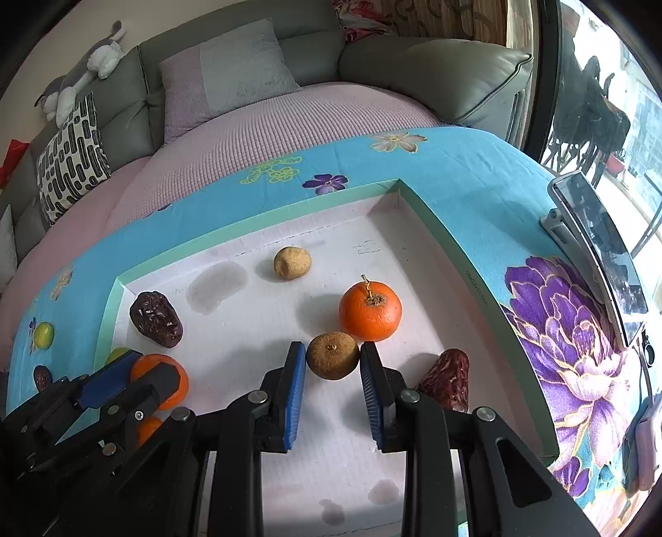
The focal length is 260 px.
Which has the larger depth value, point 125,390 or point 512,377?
Point 512,377.
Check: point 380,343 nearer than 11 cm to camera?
No.
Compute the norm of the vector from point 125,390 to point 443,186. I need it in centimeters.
30.4 cm.
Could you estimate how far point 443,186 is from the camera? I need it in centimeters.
23.0 cm.
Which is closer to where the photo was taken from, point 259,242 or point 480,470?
Point 480,470.
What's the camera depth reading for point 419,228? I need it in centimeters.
19.1 cm.
